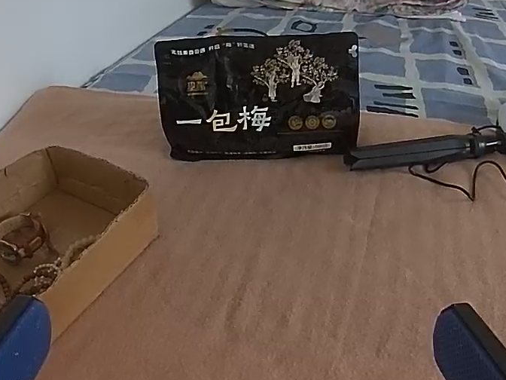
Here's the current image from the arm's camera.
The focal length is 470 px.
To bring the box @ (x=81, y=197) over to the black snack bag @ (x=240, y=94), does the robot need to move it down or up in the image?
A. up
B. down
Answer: A
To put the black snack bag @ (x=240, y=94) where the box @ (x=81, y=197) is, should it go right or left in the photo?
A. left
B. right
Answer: A
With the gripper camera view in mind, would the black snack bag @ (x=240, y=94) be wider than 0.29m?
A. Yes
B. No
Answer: B
